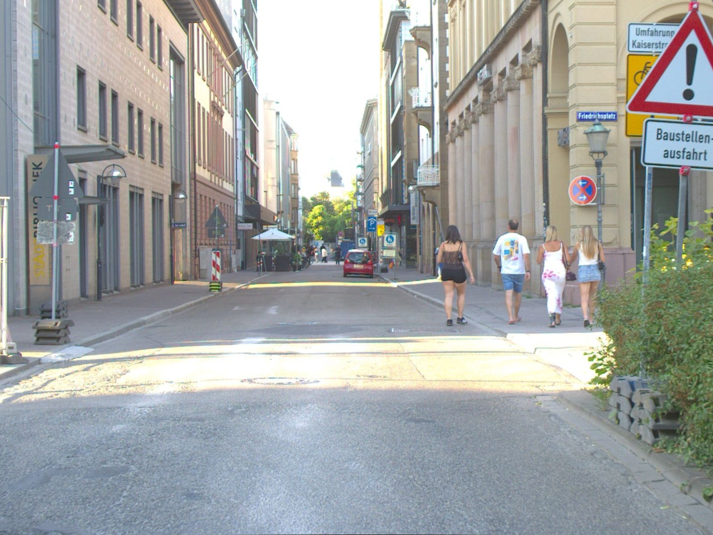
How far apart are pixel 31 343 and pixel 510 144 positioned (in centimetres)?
2521

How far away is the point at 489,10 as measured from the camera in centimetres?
5354

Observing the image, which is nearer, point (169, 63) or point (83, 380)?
point (83, 380)

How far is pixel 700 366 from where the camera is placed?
9.26m

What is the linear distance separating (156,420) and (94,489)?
354 centimetres

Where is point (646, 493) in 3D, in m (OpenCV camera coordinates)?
(1.76, 1.35, 9.24)

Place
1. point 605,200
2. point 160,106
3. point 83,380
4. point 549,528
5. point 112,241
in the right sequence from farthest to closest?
point 160,106 > point 112,241 > point 605,200 > point 83,380 > point 549,528

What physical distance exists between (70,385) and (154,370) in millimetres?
1433

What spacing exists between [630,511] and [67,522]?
312cm

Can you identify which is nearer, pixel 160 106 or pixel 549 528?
pixel 549 528

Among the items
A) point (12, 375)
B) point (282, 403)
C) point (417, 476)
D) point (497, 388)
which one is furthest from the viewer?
point (12, 375)

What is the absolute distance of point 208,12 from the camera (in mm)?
66423

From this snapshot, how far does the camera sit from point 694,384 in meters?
9.60

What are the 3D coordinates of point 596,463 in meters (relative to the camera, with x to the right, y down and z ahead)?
(1.64, 1.33, 10.46)

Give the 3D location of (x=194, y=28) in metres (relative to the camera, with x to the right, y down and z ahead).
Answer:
(-6.91, -10.09, 64.96)

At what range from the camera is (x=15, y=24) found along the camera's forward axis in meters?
31.1

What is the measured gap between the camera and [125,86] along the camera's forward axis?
44.9 metres

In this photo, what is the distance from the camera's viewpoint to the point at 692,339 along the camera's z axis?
360 inches

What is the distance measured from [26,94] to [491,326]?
11.6m

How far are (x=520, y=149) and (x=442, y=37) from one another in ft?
98.0

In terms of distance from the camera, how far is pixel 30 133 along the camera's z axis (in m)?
31.2

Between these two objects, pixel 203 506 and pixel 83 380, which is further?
pixel 83 380

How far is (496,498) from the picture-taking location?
8.98m
